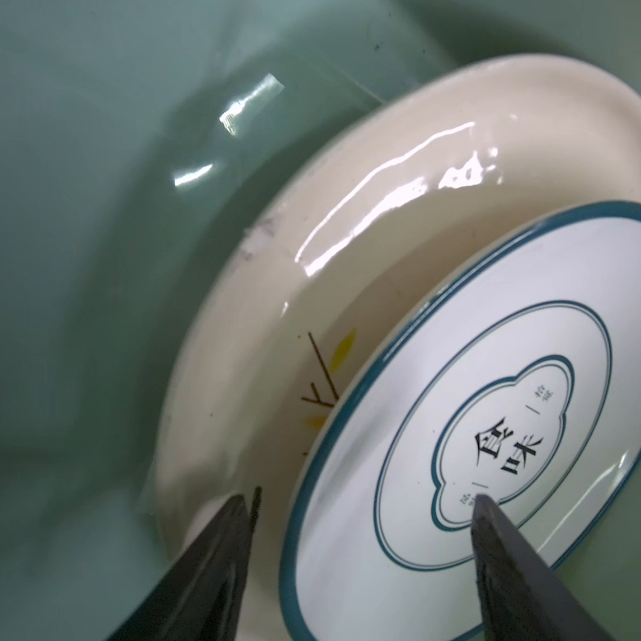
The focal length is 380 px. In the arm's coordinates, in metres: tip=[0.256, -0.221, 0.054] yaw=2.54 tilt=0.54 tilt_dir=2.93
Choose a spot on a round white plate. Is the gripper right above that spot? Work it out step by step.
Round white plate: at (509, 399)
Where the gripper would land: (350, 493)
Error right in the picture: about 0.065 m
Error up in the picture: about 0.007 m
Picture right, in the arm's axes = (cos(yaw), sin(yaw)) = (cos(2.54), sin(2.54)) = (-0.824, 0.566)
Picture up, in the arm's axes = (-sin(yaw), cos(yaw)) = (-0.566, -0.824)
Move = error right * picture right + error up * picture up = 0.065 * (-0.824, 0.566) + 0.007 * (-0.566, -0.824) = (-0.058, 0.031) m
Target = tip + move = (0.256, -0.221) + (-0.058, 0.031) = (0.198, -0.190) m
Length of the move = sqrt((-0.058)^2 + 0.031^2) = 0.066 m
Lined up (within 0.02 m)? 0.066 >= 0.02, so no
